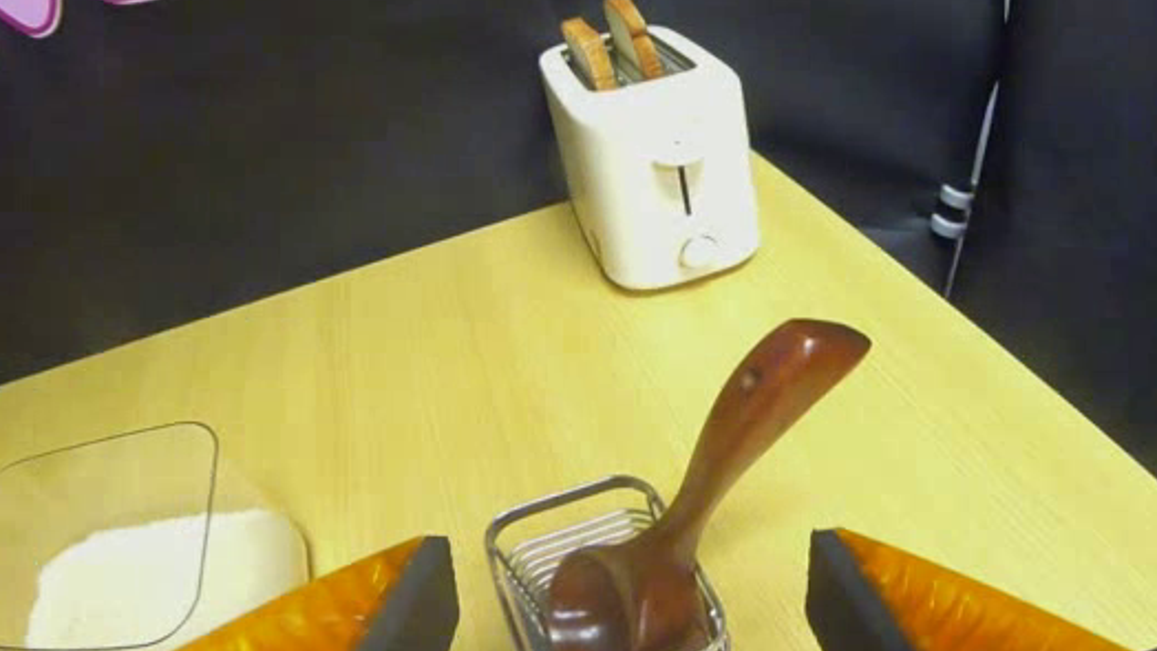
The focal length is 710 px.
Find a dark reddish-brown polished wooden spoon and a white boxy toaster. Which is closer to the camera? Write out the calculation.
Dark reddish-brown polished wooden spoon: at (623, 585), depth ≈ 22.8 cm
White boxy toaster: at (652, 137), depth ≈ 46.7 cm
Comparison: 22.8 < 46.7
Closer to the camera: dark reddish-brown polished wooden spoon
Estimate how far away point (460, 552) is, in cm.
36.1
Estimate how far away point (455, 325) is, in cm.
55.5
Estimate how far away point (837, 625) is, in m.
0.114
